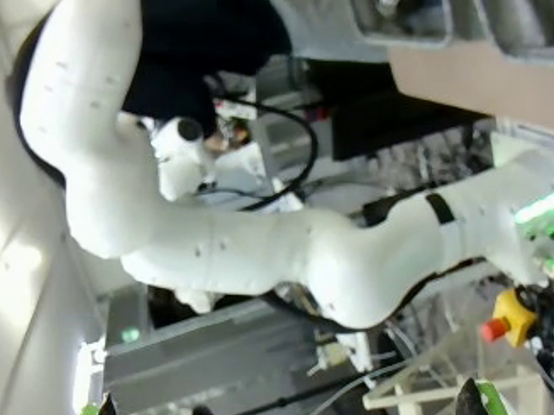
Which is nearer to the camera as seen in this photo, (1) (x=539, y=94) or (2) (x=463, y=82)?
(1) (x=539, y=94)

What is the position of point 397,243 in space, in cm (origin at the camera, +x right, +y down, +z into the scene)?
(15.6, 4.5, 79.8)

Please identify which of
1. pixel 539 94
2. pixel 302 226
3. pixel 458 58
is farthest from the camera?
pixel 302 226

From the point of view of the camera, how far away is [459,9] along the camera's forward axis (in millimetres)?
586

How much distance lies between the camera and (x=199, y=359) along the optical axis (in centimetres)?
493.1

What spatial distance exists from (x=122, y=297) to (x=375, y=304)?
5.743m

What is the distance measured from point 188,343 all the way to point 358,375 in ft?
10.333

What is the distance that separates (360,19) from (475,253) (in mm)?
370

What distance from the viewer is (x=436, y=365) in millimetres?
2492

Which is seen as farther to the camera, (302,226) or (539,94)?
(302,226)

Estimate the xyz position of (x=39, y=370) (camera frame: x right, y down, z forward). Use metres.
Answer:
(-1.643, 1.116, 3.996)

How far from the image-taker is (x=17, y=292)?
4141 millimetres

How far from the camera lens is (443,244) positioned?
830 mm

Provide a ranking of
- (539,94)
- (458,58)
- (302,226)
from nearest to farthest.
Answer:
(539,94) → (458,58) → (302,226)

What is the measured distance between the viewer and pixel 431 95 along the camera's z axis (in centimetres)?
87.1

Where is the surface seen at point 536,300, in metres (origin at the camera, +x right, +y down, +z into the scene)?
(0.436, 0.151, 0.976)

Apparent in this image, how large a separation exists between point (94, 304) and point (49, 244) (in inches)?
45.00

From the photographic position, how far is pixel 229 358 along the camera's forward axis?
15.930 feet

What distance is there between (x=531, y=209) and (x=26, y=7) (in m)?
5.982

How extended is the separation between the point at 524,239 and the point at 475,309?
205.8cm

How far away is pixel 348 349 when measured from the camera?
7.835ft

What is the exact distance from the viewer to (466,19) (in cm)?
59.2
